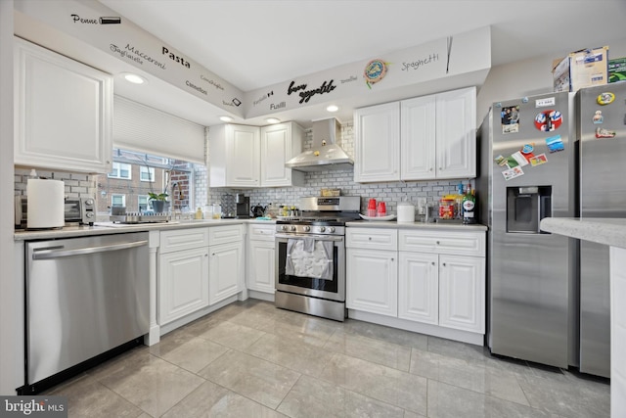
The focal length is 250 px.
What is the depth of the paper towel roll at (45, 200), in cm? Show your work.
Opposite edges: (45, 179), (45, 228)
Physical size ~ 32.4 cm
Size in pixels = 228 - 179 = 49 px
Distance = focal length * physical size / size in pixels = 250 * 32.4 / 49 = 165.3 cm
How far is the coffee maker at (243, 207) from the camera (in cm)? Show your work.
Opposite edges: (243, 193), (243, 218)
Physical size ~ 36.7 cm
Size in pixels = 218 - 193 = 25 px
Distance = focal length * physical size / size in pixels = 250 * 36.7 / 25 = 367.0 cm
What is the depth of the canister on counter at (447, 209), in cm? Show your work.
Opposite edges: (447, 197), (447, 219)
Physical size ~ 22.9 cm
Size in pixels = 219 - 197 = 22 px
Distance = focal length * physical size / size in pixels = 250 * 22.9 / 22 = 260.2 cm
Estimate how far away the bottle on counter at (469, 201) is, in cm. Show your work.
Opposite edges: (468, 183), (468, 224)
Physical size ~ 37.3 cm
Size in pixels = 224 - 183 = 41 px
Distance = focal length * physical size / size in pixels = 250 * 37.3 / 41 = 227.4 cm
